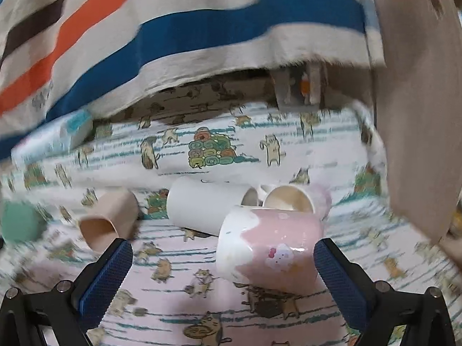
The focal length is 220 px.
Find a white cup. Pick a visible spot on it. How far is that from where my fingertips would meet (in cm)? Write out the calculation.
Where the fingertips would meet: at (226, 236), depth ≈ 12.9 cm
White cup: at (197, 205), depth ≈ 28.9 cm
Forward = object depth − fingertip depth = 28.9 − 12.9 = 16.0 cm
Right of the fingertips ≈ -3.7 cm
Down from the fingertips ≈ 0.2 cm
Straight-line distance = √(forward² + right² + down²) = √(16.0² + (-3.7)² + 0.2²) = 16.4 cm
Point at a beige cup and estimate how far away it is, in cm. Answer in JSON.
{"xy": [112, 218], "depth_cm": 28.2}
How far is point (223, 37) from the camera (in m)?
0.29
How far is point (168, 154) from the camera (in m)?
0.34
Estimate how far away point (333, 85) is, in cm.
39.5
